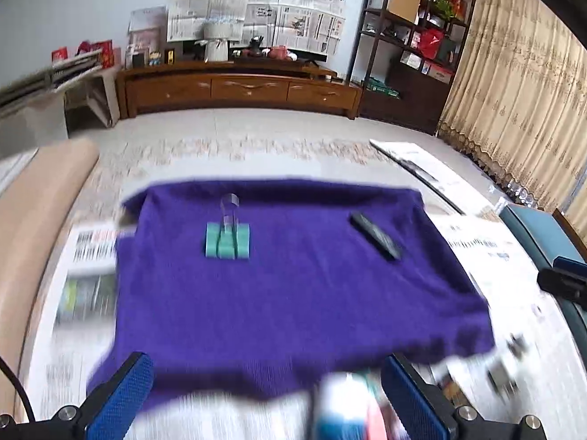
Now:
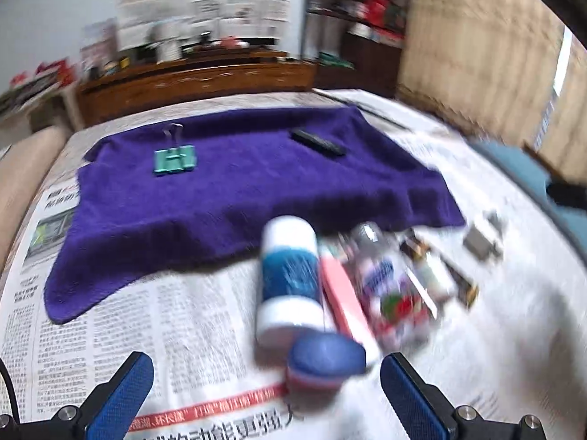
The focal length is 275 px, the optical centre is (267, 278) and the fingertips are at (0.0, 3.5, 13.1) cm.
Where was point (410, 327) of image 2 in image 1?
out of view
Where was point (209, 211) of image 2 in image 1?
[276, 363]
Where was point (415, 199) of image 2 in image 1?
[460, 336]
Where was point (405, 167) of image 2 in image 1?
[459, 286]
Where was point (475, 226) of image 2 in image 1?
[502, 362]
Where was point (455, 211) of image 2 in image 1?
[490, 341]
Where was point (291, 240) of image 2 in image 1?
[347, 408]
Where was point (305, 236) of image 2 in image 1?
[359, 401]
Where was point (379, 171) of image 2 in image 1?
[433, 286]
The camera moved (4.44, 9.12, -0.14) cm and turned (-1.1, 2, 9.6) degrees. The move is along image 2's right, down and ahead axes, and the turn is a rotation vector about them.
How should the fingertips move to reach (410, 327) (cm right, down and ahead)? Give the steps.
Same point in image 1: out of view, so can't triangulate
Depth ~ 13.8 cm
Right of the camera ~ 8.1 cm
Down from the camera ~ 2.8 cm
Offset = (right, down, depth) - fingertips = (8.1, 2.8, 13.8) - (0.0, 3.5, 13.1) = (8.1, -0.7, 0.7) cm
Would the fingertips close on that exact spot? no
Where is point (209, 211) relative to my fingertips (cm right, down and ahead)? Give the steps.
Same point in image 1: (276, 363)
Lens distortion: small
Corrected for the turn = (276, 363) rotated by (1.1, -2, -9.6) degrees = (280, 355)
Shift in y = 355 - 211 = 144 px
Pixels from centre = 355 - 278 = 77 px
Depth = (focal length * move down - pixels from centre * move ahead) / shift = (275 * 9.12 - 77 * (-0.14)) / 144 = (2508 - (-10.78)) / 144 = 2518.78 / 144 = 17.5 cm
Right of the camera ~ -3.8 cm
Down from the camera ~ -4.4 cm
Offset = (right, down, depth) - fingertips = (-3.8, -4.4, 17.5) - (0.0, 3.5, 13.1) = (-3.8, -7.9, 4.4) cm
Would the fingertips close on that exact spot? no
